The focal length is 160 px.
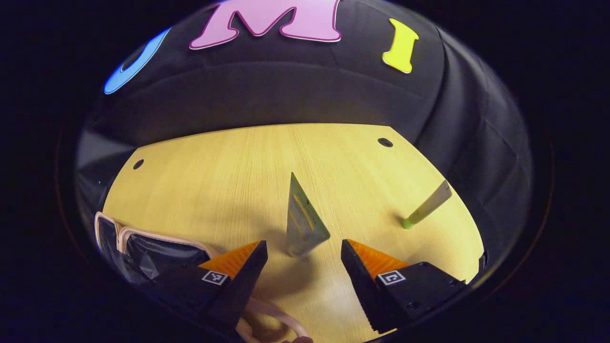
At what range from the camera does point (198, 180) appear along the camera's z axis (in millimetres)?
283

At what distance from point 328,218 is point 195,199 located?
0.267 meters

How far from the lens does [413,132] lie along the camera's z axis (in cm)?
54.9

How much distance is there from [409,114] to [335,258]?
0.610 metres

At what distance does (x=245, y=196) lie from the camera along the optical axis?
273 millimetres

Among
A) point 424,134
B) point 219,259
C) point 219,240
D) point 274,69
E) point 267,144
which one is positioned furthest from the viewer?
point 424,134

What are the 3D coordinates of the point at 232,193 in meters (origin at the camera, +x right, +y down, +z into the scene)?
(-0.142, 0.042, 0.275)

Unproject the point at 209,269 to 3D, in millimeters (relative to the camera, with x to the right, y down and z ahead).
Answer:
(-66, 75, 70)

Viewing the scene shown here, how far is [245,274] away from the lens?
0.080 meters

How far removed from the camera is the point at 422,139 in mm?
591

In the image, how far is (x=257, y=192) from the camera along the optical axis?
28.5cm

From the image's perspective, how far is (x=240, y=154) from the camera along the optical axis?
0.356 meters

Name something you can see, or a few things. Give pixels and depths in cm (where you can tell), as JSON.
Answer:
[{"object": "desk", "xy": [228, 171], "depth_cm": 31.5}, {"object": "grey-green tube", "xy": [302, 222]}, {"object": "suitcase", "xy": [142, 247]}]

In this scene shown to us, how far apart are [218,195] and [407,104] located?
2.180ft

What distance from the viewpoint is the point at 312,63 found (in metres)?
0.277

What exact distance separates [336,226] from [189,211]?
282 millimetres

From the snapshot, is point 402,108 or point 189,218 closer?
point 189,218

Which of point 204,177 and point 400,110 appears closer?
point 204,177
